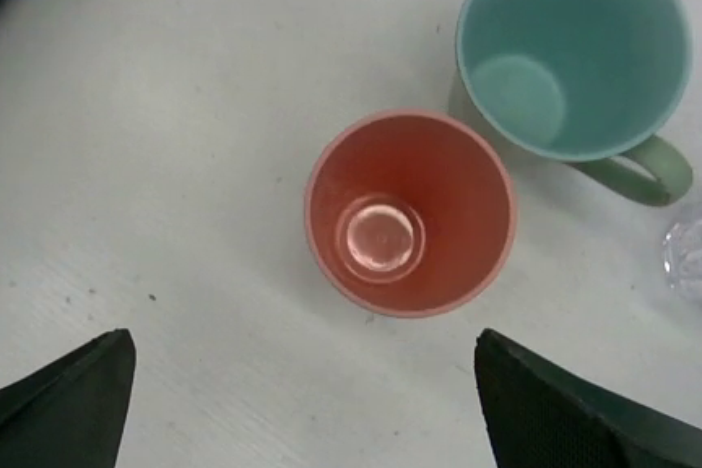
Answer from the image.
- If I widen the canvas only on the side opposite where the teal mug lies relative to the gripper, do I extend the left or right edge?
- left
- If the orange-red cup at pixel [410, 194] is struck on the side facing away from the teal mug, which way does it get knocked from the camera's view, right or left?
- right
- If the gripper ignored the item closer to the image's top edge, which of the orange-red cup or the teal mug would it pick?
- the orange-red cup
